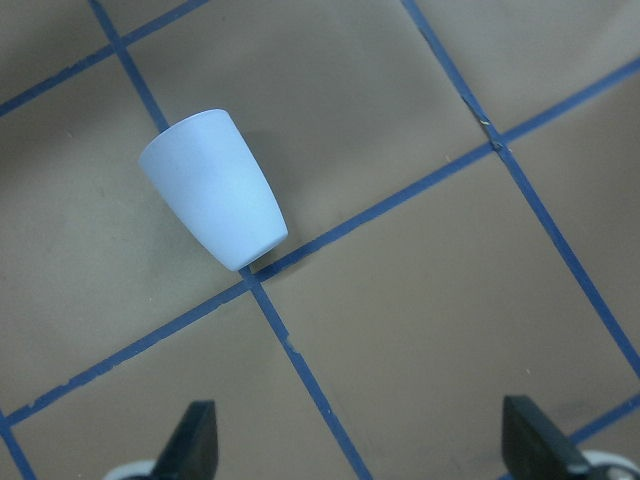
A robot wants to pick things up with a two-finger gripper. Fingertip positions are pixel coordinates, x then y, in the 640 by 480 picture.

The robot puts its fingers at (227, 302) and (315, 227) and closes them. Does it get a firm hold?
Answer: No

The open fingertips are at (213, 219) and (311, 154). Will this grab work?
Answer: No

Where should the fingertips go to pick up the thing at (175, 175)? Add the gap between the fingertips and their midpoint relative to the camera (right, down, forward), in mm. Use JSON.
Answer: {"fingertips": [[149, 195], [249, 129]], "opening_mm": 90, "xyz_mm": [-91, -60, 349]}

